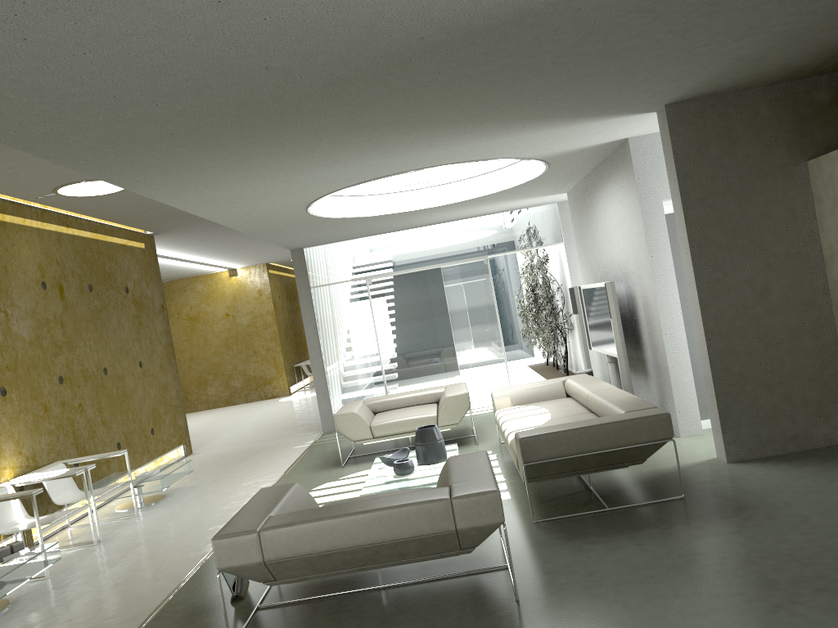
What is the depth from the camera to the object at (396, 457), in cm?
640.1
